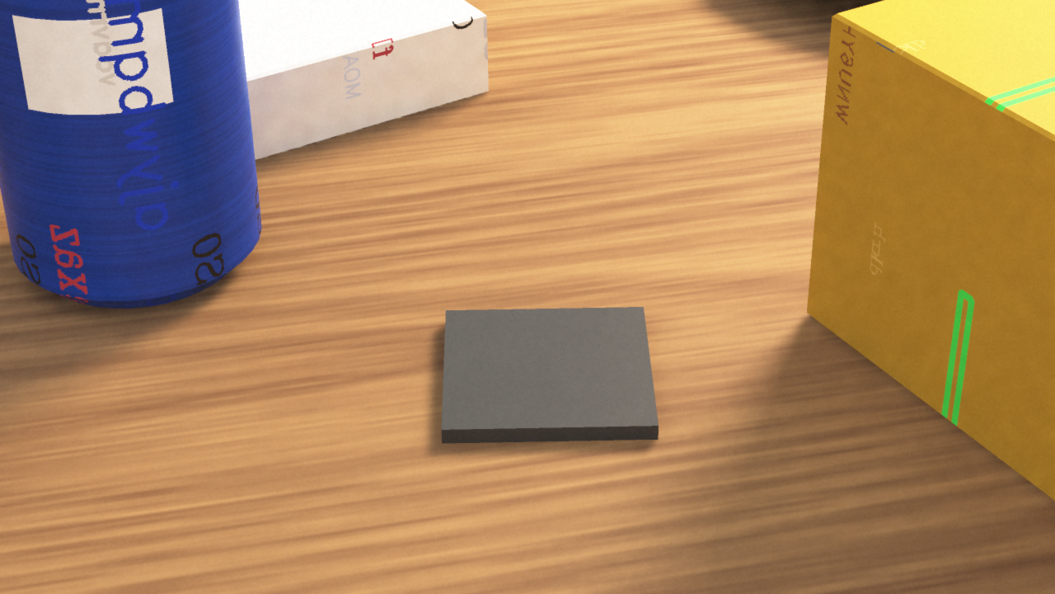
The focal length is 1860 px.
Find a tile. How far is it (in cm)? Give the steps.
Position in the image: (547, 375)
Endpoints: (443, 376), (651, 373)
Apparent size = sqrt((651 - 443)^2 + (376 - 373)^2) = 208 px
Physical size: about 4.7 cm
Distance from the camera = focal length * physical size / apparent size = 1860 * 4.7 / 208 = 42.0 cm
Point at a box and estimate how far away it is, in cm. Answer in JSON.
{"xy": [355, 64], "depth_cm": 52.0}
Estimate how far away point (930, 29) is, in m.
0.399
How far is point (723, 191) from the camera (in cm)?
50.0
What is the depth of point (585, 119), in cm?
53.6
